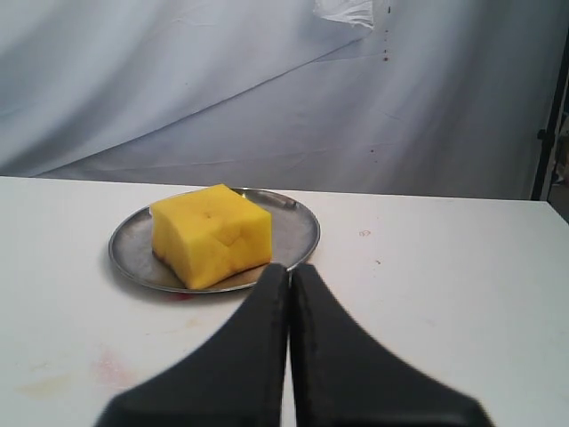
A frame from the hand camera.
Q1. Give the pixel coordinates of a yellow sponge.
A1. column 211, row 235

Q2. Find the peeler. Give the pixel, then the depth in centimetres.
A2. I can't tell, because I don't see any peeler.

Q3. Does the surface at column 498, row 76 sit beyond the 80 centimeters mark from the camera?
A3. Yes

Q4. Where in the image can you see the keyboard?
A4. The camera can't see the keyboard from here.

